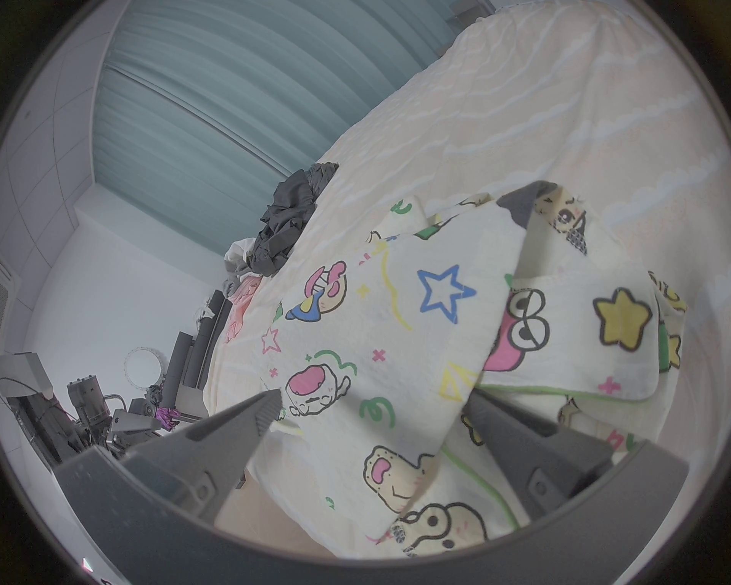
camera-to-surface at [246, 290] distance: 623 millimeters
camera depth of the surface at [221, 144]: 1113 millimeters
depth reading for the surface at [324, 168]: 578 millimeters
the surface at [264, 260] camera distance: 491 millimeters
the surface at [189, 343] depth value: 1775 millimeters
